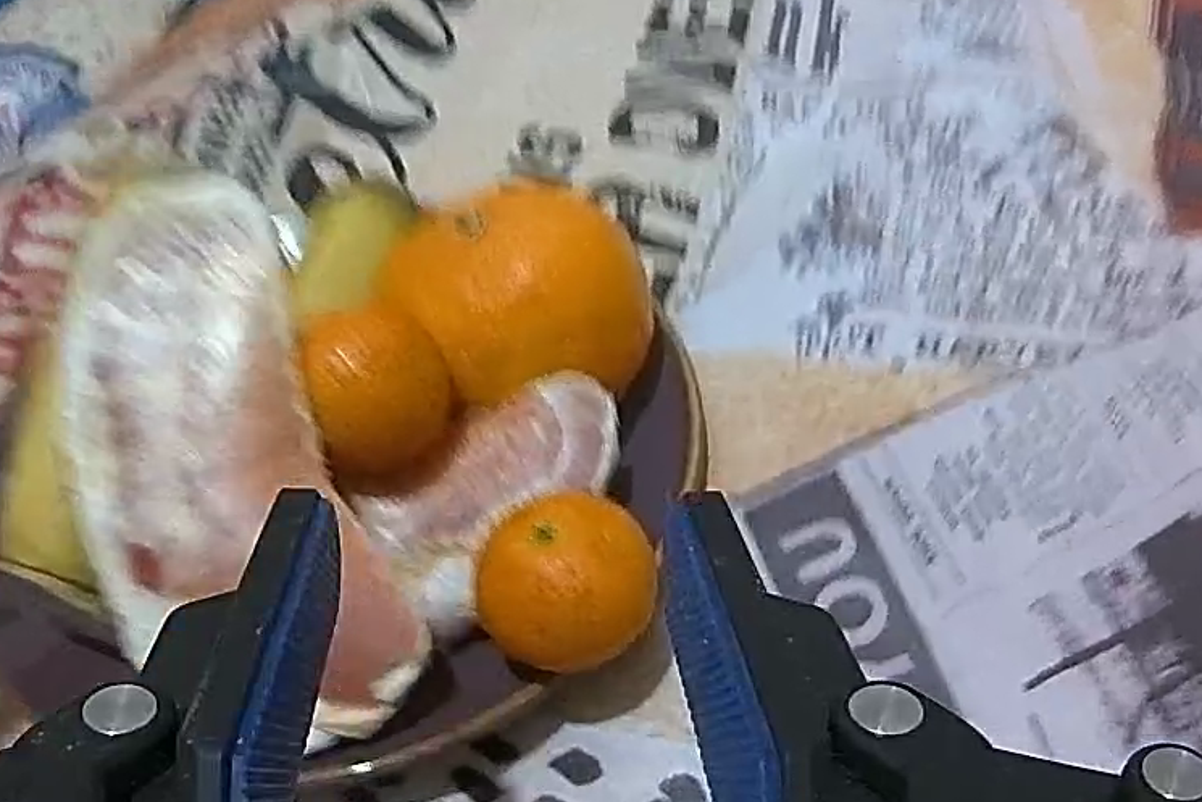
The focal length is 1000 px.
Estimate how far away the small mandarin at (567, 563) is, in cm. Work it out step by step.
Actual size ≈ 3.4 cm
Edges: (567, 492), (567, 675)
Apparent size = 675 - 492 = 183 px
Depth = focal length · actual size / apparent size = 1000 · 3.4 / 183 = 18.6 cm
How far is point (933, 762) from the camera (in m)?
0.068
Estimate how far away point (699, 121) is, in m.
0.348
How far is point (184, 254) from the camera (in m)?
0.194
